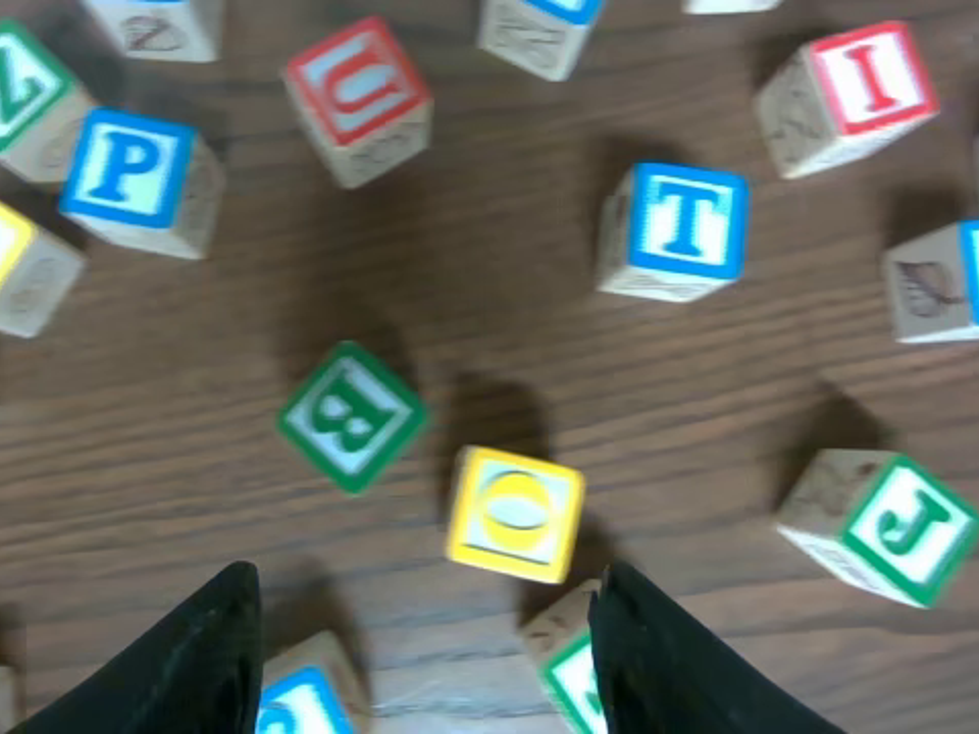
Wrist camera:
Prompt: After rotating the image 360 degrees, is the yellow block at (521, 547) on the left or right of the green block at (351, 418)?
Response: right

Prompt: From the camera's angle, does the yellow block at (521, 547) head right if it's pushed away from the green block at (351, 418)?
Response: yes

